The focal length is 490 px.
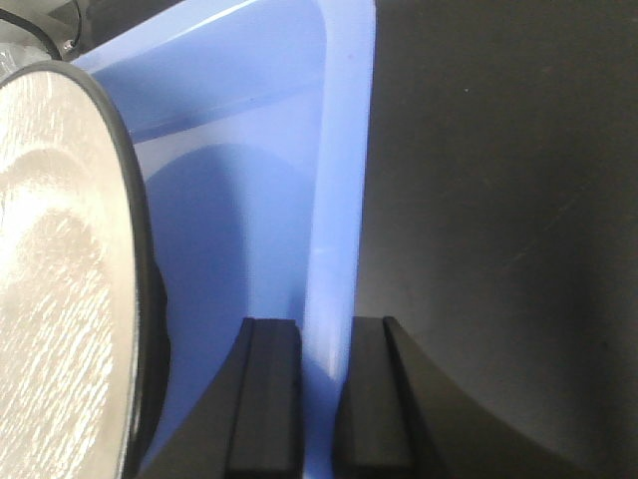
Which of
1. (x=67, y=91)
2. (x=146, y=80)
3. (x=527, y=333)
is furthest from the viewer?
(x=527, y=333)

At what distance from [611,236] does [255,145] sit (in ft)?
0.844

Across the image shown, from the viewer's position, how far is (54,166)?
18.9 centimetres

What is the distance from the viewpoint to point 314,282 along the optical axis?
10.8 centimetres

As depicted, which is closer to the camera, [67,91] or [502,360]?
[67,91]

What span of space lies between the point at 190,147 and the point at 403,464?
0.576 feet

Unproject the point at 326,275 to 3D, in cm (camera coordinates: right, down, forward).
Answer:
(0.2, 1.1, 10.8)

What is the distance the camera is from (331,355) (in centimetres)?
9.7

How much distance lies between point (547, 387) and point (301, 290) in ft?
0.763

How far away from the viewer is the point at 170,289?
0.675ft

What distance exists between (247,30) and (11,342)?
0.520 ft

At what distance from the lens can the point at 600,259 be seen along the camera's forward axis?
32.6cm

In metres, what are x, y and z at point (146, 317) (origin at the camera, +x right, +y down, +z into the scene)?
(-0.039, 0.021, 0.111)

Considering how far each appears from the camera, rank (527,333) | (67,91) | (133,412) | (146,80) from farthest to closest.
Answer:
(527,333) > (146,80) > (67,91) > (133,412)

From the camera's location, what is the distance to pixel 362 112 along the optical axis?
122mm

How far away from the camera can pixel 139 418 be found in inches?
4.19

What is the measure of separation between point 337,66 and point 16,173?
0.158 meters

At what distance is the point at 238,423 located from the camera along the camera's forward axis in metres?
0.074

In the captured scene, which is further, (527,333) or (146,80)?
(527,333)

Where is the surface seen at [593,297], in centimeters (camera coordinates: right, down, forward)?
(17.7, 4.8, 32.2)

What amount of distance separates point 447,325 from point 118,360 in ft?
0.837

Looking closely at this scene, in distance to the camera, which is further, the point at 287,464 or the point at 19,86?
the point at 19,86

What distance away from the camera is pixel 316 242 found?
0.112 m
